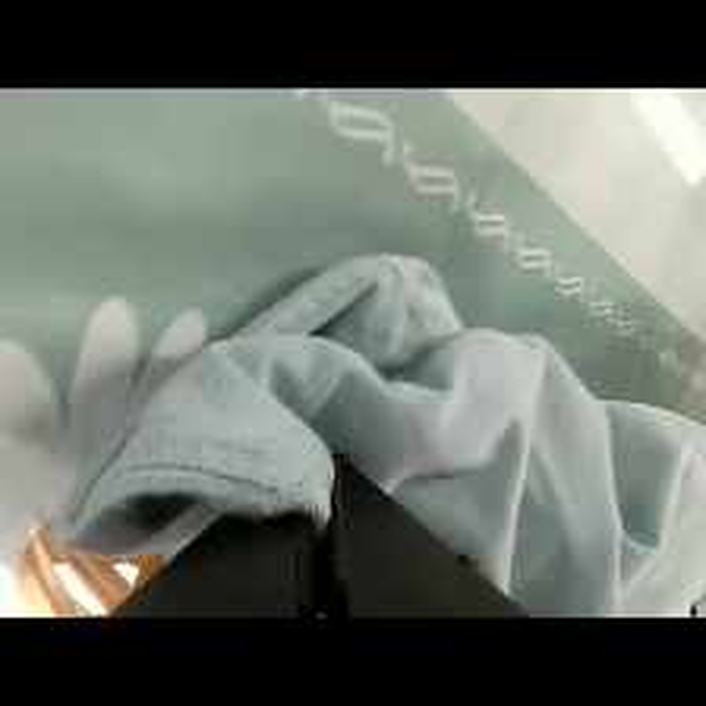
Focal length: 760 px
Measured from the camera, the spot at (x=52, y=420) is 5.9 in away.
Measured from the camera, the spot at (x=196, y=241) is 6.2 in away.
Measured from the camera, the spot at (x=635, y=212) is 11.7 in away.
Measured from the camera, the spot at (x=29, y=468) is 5.9 in away.
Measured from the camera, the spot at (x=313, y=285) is 6.9 in away.
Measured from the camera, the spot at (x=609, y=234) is 11.4 in away.
